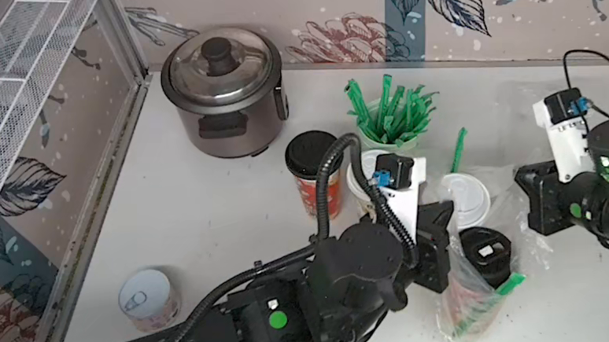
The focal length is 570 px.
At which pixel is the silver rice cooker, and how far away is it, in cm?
(226, 94), 93.9 cm
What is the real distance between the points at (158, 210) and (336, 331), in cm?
60.8
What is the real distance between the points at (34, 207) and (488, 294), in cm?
74.4
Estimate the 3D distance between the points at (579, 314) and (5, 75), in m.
0.909
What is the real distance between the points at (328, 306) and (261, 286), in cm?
7.8
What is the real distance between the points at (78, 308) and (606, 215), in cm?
81.2
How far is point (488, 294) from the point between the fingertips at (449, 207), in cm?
10.9
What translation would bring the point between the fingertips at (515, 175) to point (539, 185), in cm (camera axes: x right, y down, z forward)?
-0.2, -0.2, -11.1
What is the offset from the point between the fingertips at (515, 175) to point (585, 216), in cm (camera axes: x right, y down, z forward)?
3.8, 2.6, -13.3
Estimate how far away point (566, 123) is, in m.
0.582
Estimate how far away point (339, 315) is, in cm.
51.3
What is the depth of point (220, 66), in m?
0.973
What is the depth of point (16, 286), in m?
0.882
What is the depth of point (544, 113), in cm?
60.9
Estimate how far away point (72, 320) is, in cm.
89.7
